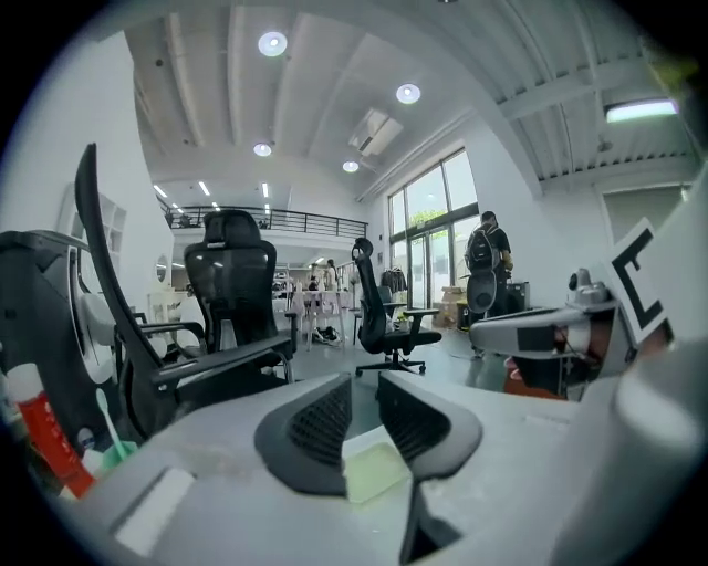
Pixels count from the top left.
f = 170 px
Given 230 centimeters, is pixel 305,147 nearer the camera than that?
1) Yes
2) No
2)
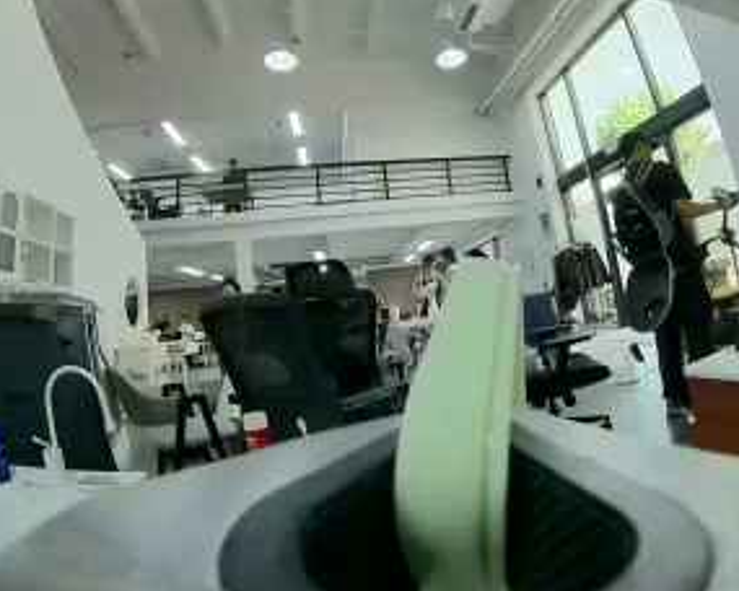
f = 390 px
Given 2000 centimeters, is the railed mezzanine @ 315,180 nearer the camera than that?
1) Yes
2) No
1)
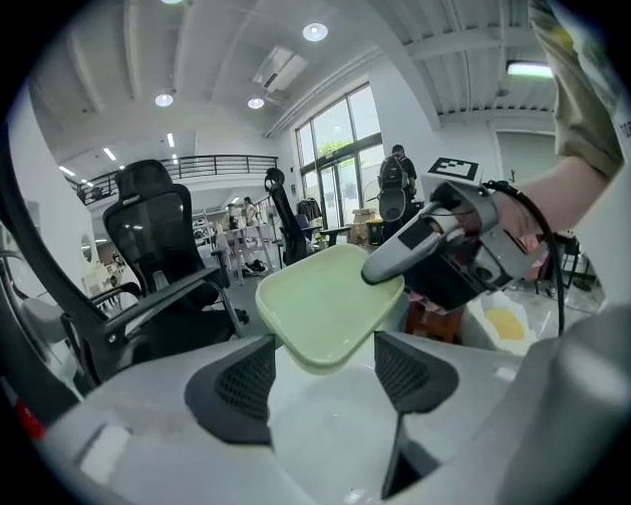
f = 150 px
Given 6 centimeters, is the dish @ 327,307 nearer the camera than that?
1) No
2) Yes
1)
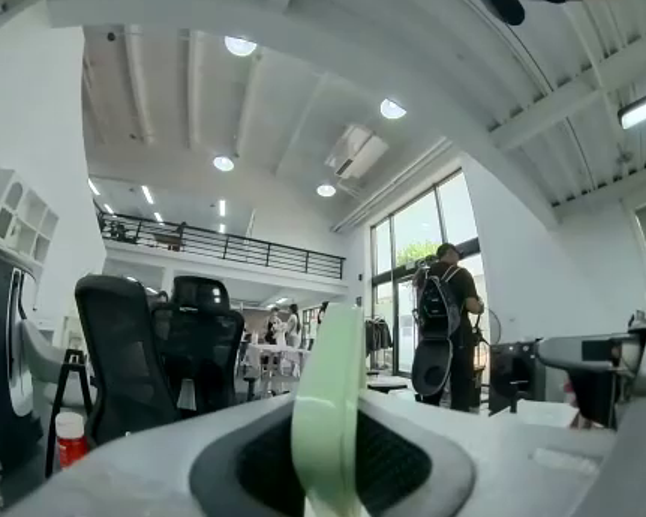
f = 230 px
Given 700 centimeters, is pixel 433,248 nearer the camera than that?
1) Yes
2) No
1)
